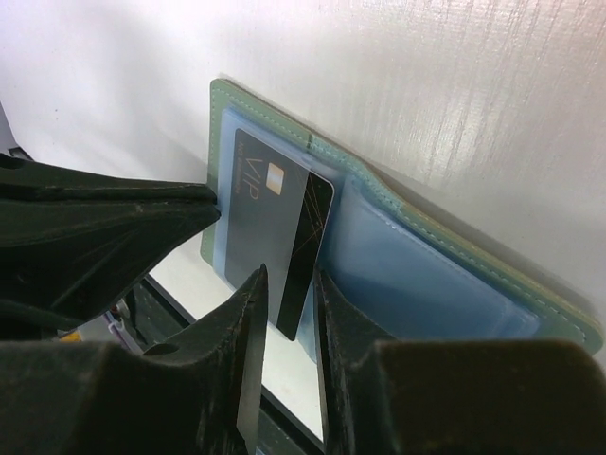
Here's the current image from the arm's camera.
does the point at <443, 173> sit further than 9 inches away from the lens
no
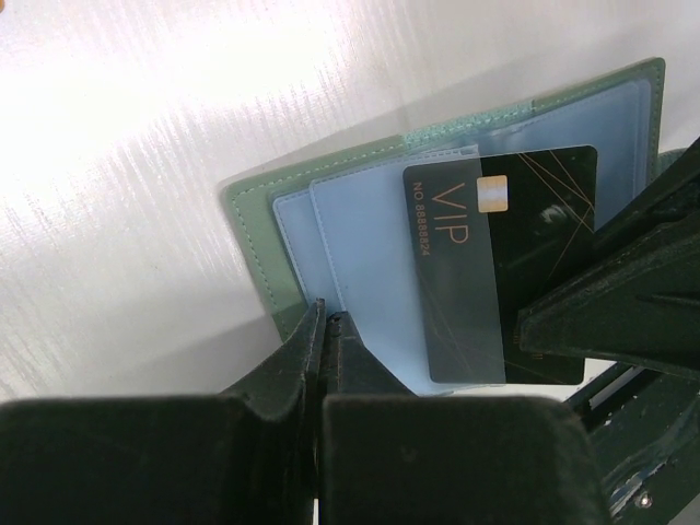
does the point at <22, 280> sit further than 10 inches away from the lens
no
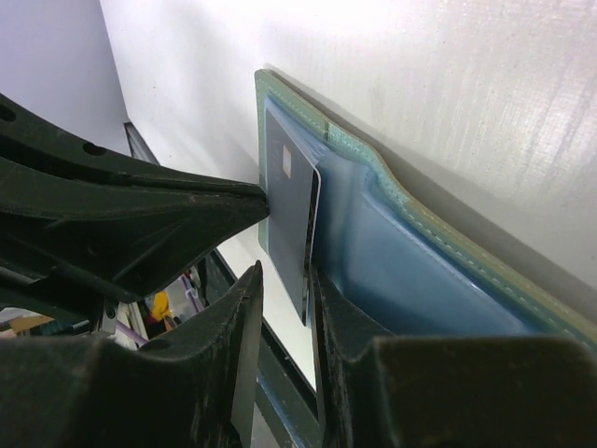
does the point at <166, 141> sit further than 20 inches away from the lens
no
